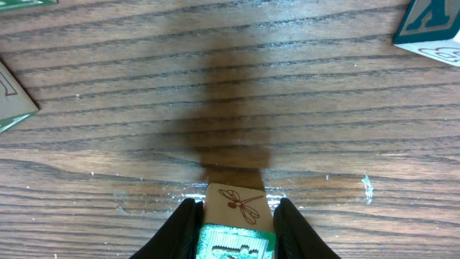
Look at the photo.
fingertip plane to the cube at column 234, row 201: 1.1 cm.
